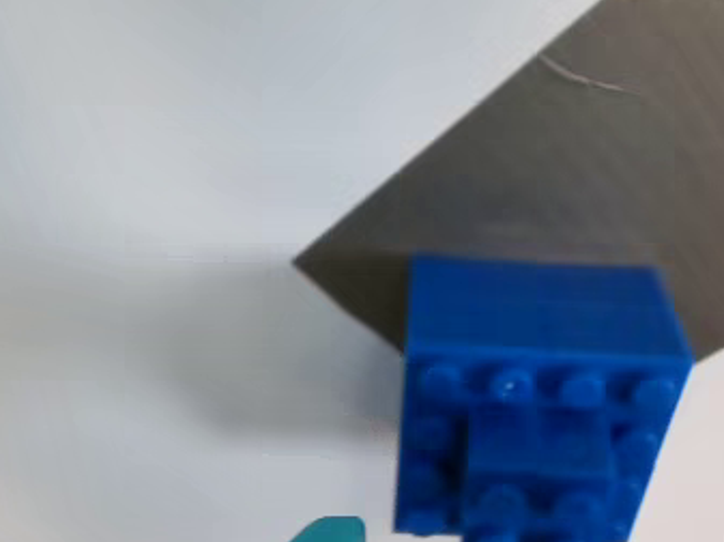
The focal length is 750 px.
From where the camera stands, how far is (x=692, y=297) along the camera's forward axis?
3.54 inches

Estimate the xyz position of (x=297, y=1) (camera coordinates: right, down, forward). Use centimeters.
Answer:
(-0.6, -2.5, 7.4)

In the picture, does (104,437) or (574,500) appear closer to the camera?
(574,500)

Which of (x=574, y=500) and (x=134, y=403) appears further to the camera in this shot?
(x=134, y=403)

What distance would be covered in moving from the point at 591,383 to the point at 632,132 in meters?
0.027

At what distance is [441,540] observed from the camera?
0.116 meters

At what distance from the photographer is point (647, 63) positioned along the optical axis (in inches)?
2.95

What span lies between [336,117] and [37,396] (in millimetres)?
58

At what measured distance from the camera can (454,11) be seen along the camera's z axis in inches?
2.89

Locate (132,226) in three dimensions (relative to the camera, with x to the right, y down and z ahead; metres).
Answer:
(-0.026, -0.005, 0.088)

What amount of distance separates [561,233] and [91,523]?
3.34 inches

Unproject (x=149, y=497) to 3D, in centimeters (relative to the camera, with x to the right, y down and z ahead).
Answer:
(-3.2, 3.5, 11.4)

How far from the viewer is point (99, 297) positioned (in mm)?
94

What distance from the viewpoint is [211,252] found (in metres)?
0.089

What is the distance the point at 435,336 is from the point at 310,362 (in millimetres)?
27

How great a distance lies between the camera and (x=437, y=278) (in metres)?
0.085

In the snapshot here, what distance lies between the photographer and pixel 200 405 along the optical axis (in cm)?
10.3

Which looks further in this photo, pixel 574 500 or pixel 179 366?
pixel 179 366

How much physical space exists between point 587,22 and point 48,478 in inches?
3.75

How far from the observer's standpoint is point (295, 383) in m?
0.100

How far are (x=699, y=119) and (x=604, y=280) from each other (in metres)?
0.020
